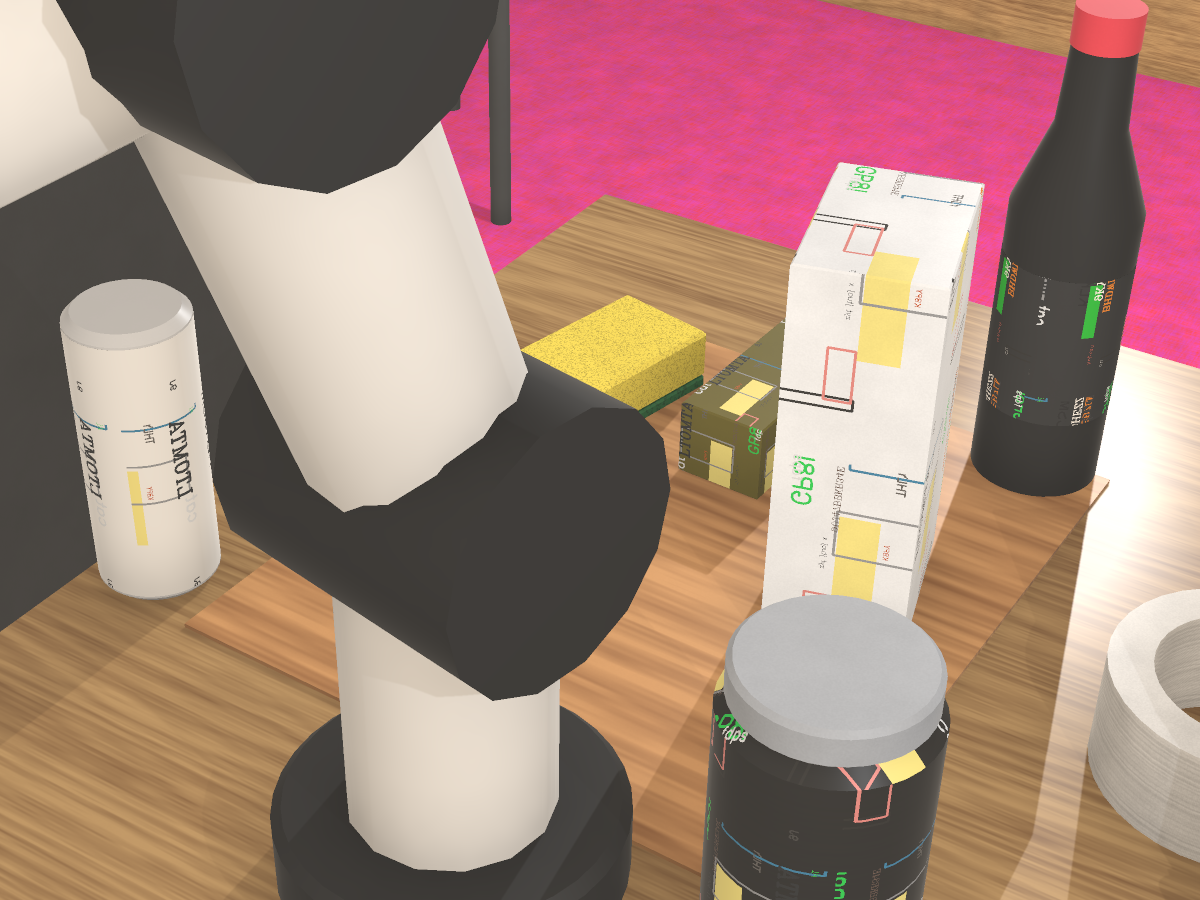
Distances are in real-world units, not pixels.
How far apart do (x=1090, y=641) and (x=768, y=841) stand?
276mm

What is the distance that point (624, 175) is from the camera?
9.102ft

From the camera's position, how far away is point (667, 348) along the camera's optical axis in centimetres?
96.2

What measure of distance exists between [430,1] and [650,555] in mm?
230

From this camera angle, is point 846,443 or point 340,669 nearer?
point 340,669

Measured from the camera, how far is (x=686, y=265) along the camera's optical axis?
1.10 metres

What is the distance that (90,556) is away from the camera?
1.21 metres

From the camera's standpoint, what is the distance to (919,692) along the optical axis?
1.959 ft

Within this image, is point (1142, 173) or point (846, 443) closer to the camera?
point (846, 443)

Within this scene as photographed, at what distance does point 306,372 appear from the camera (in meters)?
0.53

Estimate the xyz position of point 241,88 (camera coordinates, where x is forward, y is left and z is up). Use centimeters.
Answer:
(42.4, 7.8, 7.9)

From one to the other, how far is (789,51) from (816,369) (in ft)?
8.21

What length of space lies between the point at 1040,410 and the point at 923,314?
193mm

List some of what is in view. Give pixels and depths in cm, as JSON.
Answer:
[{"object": "jar", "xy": [824, 755], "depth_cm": 58.6}, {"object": "bottle", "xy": [1066, 270], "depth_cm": 85.1}]

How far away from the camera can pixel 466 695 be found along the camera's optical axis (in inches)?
24.52

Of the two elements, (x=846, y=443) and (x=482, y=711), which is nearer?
(x=482, y=711)

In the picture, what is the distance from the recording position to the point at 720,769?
0.62 m

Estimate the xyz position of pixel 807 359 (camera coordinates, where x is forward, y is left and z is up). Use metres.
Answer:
(0.746, -0.080, 0.035)
